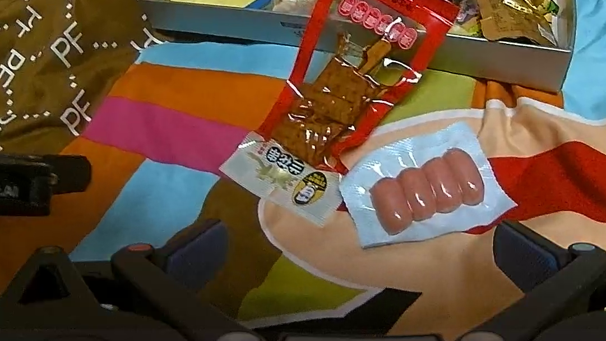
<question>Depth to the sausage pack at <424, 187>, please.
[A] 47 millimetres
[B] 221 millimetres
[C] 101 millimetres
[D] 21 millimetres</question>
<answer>[B]</answer>
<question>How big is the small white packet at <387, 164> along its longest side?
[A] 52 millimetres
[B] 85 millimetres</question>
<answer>[B]</answer>
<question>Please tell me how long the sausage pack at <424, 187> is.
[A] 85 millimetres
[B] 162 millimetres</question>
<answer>[A]</answer>
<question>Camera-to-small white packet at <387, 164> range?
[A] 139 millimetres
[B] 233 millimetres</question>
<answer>[B]</answer>
